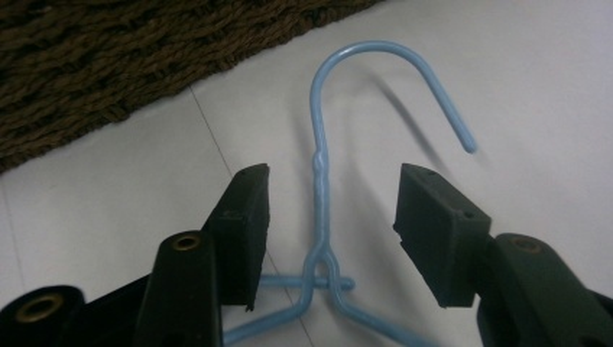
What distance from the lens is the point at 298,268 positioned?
0.119 m

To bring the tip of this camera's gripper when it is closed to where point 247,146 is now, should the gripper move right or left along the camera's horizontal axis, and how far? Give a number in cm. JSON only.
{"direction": "left", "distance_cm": 3.4}

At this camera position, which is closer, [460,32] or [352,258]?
[352,258]

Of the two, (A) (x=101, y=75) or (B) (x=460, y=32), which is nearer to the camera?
(A) (x=101, y=75)

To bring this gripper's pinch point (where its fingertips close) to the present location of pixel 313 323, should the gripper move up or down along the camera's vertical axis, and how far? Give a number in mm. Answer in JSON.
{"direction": "down", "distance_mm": 48}

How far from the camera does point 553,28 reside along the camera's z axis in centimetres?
14.6

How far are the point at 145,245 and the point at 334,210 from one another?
0.253 ft

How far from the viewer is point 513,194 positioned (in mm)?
123

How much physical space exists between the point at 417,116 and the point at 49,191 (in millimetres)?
162

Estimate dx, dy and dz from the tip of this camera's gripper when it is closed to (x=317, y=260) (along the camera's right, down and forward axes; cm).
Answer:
(-0.5, 2.7, 0.6)

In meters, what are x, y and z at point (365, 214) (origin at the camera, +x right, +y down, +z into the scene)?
(0.023, 0.017, 0.124)

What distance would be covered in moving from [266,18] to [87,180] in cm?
10.4

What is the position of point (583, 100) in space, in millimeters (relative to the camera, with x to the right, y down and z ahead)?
(119, -31, 134)

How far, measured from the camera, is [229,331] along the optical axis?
4.45 inches

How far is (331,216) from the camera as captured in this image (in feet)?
0.409

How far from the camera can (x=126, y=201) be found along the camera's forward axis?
131 millimetres

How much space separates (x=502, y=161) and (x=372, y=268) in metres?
0.069

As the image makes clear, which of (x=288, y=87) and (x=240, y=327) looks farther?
(x=288, y=87)

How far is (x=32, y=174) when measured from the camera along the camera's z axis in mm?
137

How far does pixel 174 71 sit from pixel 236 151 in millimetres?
42

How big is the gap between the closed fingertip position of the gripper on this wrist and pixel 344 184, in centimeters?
1.8

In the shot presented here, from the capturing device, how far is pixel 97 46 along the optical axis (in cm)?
11.1

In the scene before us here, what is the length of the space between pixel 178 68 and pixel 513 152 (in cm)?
14.4

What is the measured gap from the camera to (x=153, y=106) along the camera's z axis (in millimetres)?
144

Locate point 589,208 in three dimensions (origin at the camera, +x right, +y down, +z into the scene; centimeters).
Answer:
(10.9, 1.4, 12.0)
